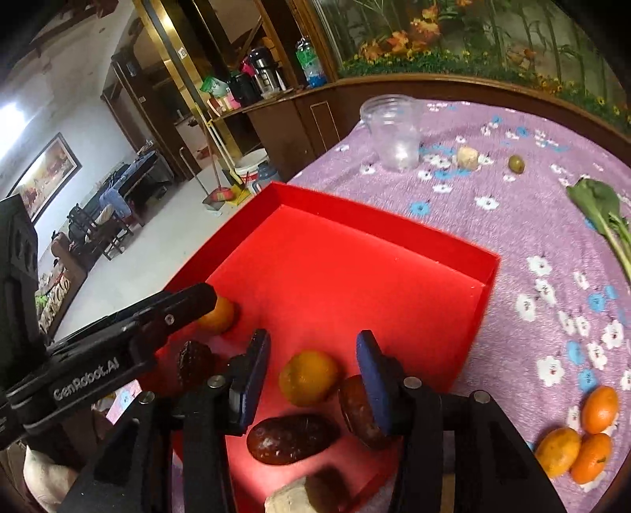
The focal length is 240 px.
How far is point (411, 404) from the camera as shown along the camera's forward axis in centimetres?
6.5

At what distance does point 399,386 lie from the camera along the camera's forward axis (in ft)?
0.244

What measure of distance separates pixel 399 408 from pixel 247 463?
0.418 ft

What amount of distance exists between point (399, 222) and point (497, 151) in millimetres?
254

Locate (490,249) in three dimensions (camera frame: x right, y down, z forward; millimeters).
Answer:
(154, -19, 168)

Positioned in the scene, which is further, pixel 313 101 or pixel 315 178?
pixel 313 101

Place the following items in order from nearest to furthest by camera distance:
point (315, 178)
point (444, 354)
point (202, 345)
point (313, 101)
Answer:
point (444, 354), point (202, 345), point (315, 178), point (313, 101)

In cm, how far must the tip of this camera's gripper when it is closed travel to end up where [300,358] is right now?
1.6

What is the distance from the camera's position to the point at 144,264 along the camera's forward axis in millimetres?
2031

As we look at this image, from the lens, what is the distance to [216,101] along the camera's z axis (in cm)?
136.9

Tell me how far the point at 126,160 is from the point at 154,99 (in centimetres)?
154.3

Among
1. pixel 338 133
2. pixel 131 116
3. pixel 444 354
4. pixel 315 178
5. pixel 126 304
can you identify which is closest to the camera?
pixel 444 354

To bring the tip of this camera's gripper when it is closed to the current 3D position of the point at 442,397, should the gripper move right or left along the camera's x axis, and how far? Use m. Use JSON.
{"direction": "right", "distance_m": 0.044}

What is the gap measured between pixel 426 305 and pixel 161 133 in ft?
12.220

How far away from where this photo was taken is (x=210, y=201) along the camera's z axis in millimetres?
2076

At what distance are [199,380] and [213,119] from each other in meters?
1.955

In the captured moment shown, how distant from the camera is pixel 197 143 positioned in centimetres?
343.9

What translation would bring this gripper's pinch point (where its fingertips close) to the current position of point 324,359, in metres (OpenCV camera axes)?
(0.006, 0.014, 0.004)

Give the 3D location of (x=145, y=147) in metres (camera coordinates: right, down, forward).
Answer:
(-2.754, -2.058, 2.907)

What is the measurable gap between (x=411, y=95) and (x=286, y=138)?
79.4 cm

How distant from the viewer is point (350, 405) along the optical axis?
11.5 centimetres

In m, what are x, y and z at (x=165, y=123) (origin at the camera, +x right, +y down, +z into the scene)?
(-2.063, -2.098, 2.468)

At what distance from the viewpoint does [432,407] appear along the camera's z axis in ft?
0.197

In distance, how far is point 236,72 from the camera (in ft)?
4.383

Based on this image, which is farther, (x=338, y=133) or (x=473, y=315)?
(x=338, y=133)

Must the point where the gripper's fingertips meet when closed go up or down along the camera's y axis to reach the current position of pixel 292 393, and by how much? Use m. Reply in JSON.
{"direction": "down", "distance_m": 0.031}

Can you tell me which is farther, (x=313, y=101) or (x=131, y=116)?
(x=131, y=116)
